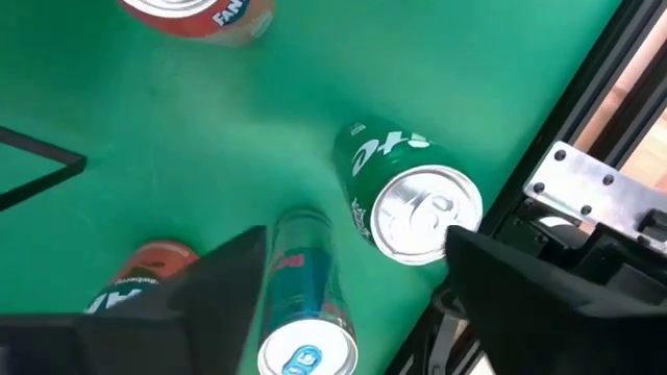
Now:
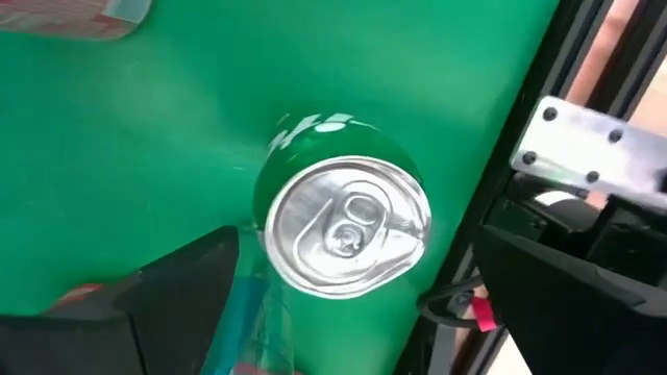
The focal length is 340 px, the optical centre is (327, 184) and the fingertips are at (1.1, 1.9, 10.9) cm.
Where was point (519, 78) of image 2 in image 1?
[539, 124]
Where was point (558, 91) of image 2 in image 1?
[568, 138]
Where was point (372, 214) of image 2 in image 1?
[446, 207]
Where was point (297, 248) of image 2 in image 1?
[388, 223]
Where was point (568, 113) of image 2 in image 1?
[574, 156]
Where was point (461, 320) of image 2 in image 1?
[464, 314]
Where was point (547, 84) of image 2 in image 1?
[561, 132]
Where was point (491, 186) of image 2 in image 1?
[505, 206]
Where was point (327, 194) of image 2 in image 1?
[418, 190]
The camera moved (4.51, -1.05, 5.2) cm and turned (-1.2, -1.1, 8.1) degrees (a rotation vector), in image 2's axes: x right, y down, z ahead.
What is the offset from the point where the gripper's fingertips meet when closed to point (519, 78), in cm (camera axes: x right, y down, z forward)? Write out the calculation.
In image 1: (539, 124)
Lens distortion: small
With the camera's turn undone = (539, 124) rotated by (1.2, 1.1, -8.1) degrees = (538, 86)
Parallax in x = 538 - 519 = 19 px
Pixels from centre = 538 - 327 = 211 px
Depth = (focal length * move right - pixels from centre * move ahead) / parallax = (340 * 4.51 - 211 * 5.2) / 19 = (1533.4 - 1097.2) / 19 = 436.2 / 19 = 23.0 cm
Right of the camera ~ 13.1 cm
Down from the camera ~ -7.2 cm
Offset = (right, down, depth) - fingertips = (13.1, -7.2, 23.0) - (1.1, 1.9, 10.9) = (12.0, -9.1, 12.1) cm
Would closing now pinch that exact spot? no
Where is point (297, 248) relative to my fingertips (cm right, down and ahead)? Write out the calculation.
In image 1: (388, 223)
Lens distortion: small
With the camera's turn undone = (388, 223) rotated by (1.2, 1.1, -8.1) degrees = (399, 207)
Parallax in x = 399 - 297 = 102 px
Pixels from centre = 399 - 327 = 72 px
Depth = (focal length * move right - pixels from centre * move ahead) / parallax = (340 * 4.51 - 72 * 5.2) / 102 = (1533.4 - 374.4) / 102 = 1159 / 102 = 11.4 cm
Right of the camera = (x - centre x) * depth / focal length = (297 - 327) * 11.4 / 340 = -1.0 cm
Down from the camera = (y - centre y) * depth / focal length = (248 - 184) * 11.4 / 340 = 2.1 cm
Offset = (right, down, depth) - fingertips = (-1.0, 2.1, 11.4) - (1.1, 1.9, 10.9) = (-2.1, 0.2, 0.5) cm
Would closing now pinch that exact spot? maybe
